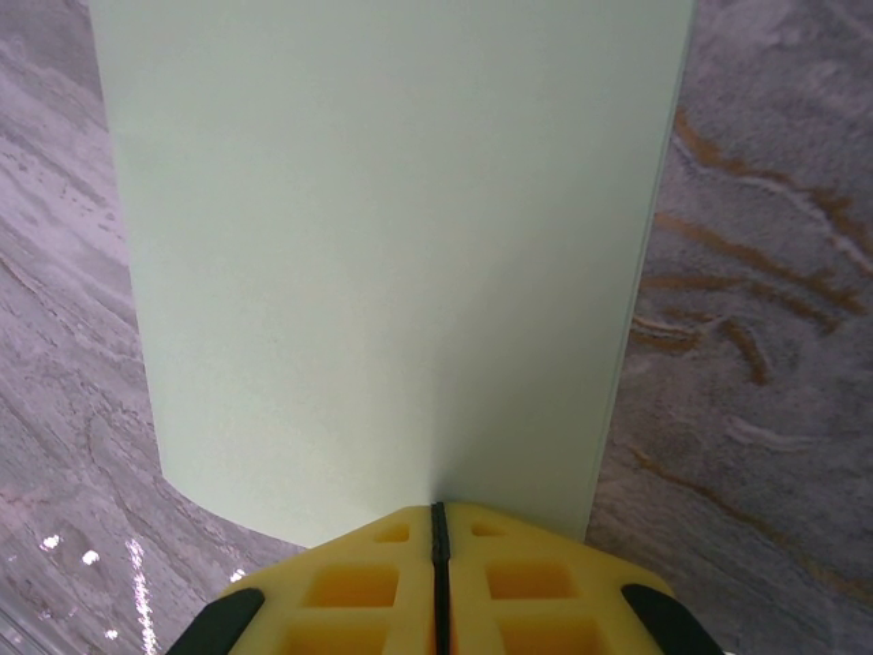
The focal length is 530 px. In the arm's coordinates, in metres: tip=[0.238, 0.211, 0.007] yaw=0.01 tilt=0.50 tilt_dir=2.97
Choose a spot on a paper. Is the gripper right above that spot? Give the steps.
Paper: at (397, 246)
Spot straight below the gripper: (445, 528)
Error right in the image ~ -0.007 m
Error up in the image ~ 0.049 m
Image right, in the arm's axes = (cos(yaw), sin(yaw)) = (cos(0.01), sin(0.01)) = (1.000, 0.010)
Image up, in the arm's axes = (-sin(yaw), cos(yaw)) = (-0.010, 1.000)
Move = error right * image right + error up * image up = -0.007 * (1.000, 0.010) + 0.049 * (-0.010, 1.000) = (-0.007, 0.049) m
Goal = tip + move = (0.238, 0.211) + (-0.007, 0.049) = (0.231, 0.260) m
Distance to move = sqrt((-0.007)**2 + 0.049**2) = 0.049 m
Lined up (within 0.02 m)? 0.049 >= 0.02, so no
